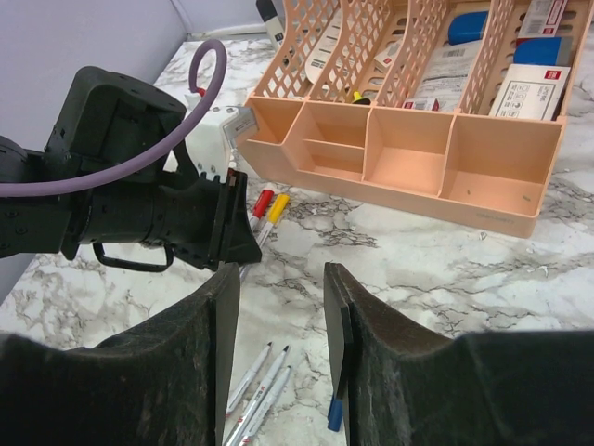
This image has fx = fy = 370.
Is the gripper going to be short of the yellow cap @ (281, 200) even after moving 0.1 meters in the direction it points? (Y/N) Y
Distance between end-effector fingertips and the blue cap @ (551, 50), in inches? ~16.7 inches
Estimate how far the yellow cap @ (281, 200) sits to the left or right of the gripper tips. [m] 0.011 meters to the left
